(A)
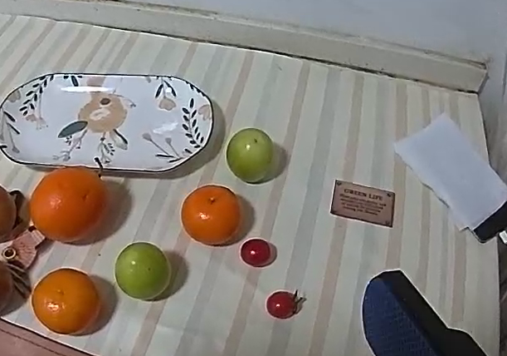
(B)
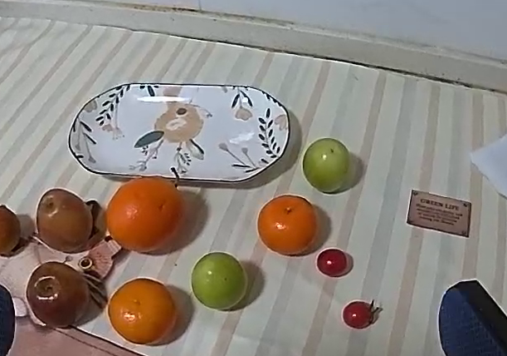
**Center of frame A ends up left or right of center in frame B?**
right

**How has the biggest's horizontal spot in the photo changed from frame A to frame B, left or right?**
right

